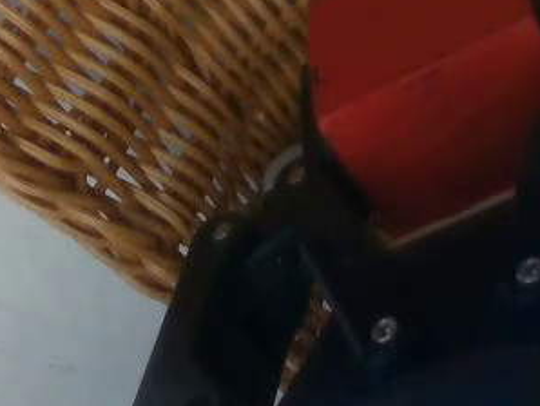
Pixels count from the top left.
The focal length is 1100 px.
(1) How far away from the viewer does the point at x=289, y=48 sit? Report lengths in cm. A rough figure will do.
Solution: 28 centimeters.
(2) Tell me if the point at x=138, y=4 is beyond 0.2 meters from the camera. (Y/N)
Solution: Y.
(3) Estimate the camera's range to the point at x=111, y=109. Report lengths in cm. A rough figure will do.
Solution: 26 centimeters.
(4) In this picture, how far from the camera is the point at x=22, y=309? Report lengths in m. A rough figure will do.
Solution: 0.36 meters.
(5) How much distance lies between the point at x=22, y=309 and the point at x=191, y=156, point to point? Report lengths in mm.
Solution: 118 millimeters.
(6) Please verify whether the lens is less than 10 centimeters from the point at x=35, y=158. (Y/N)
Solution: N.
